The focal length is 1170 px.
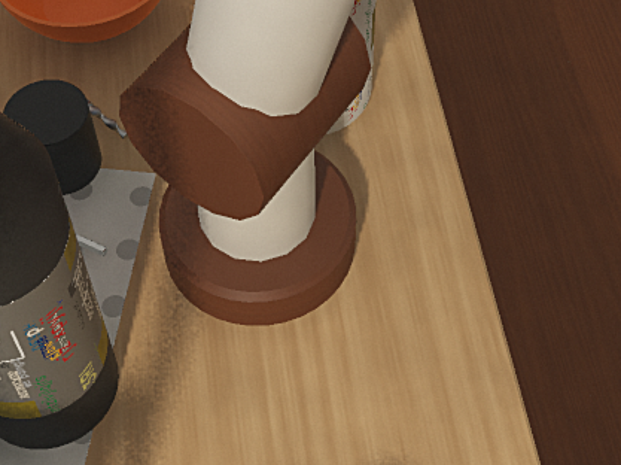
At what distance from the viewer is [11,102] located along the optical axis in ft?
2.219

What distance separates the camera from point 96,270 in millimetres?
675

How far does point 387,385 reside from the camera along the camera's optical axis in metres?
0.635

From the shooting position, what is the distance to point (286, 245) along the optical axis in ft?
2.071

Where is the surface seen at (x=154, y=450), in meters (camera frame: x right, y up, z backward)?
(-0.081, -0.113, -0.617)

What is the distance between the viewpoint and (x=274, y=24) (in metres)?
0.456

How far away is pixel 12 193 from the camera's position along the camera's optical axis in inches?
18.04

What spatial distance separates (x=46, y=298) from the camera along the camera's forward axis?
1.669ft

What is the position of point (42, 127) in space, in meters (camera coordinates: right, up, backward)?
(-0.153, 0.060, -0.666)

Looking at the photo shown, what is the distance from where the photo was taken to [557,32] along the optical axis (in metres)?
1.669

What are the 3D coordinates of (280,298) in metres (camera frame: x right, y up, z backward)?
(-0.016, -0.035, -0.629)

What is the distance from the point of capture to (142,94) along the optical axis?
0.527 meters
